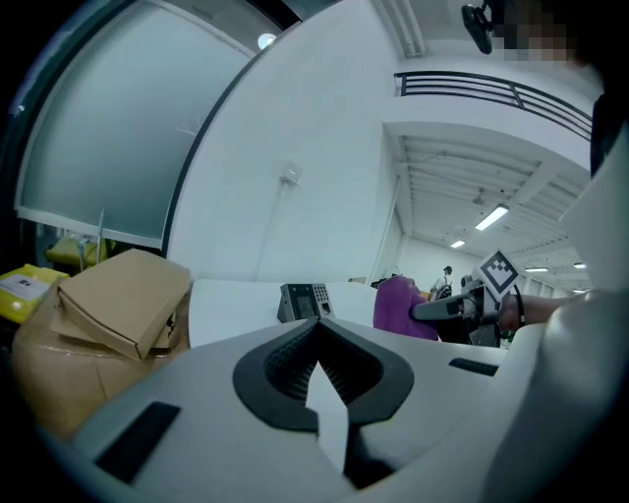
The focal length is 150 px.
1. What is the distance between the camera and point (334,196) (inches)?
around 37.2 in
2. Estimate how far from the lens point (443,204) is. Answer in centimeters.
around 276.1 cm
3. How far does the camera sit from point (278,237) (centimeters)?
around 68.4 cm
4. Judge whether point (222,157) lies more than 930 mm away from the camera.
no
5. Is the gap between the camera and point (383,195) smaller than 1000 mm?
no
